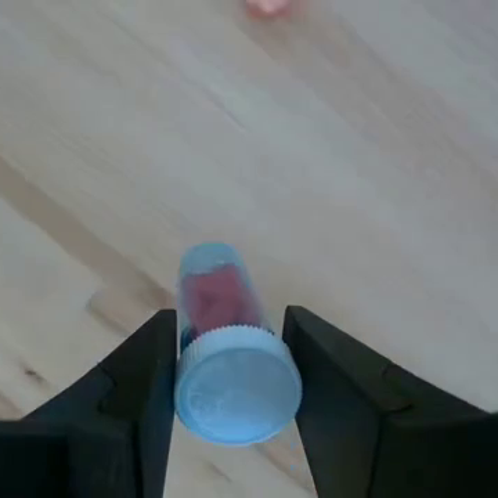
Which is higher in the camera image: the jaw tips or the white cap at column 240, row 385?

The jaw tips

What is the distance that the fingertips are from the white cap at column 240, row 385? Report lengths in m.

About 0.025 meters

